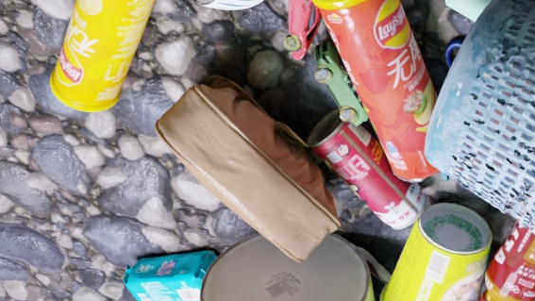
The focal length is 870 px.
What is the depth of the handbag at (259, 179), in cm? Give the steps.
Opposite edges: (185, 91), (335, 231)
Physical size ≈ 20.5 cm
Size in pixels = √((335 − 185)² + (231 − 91)²) = 205 px
Depth = focal length × physical size ÷ size in pixels = 870 × 20.5 ÷ 205 = 87.0 cm
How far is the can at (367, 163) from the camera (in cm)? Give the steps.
Opposite edges: (320, 121), (416, 219)
Physical size ≈ 14.1 cm
Size in pixels = √((416 − 320)² + (219 − 121)²) = 137 px
Depth = focal length × physical size ÷ size in pixels = 870 × 14.1 ÷ 137 = 89.5 cm
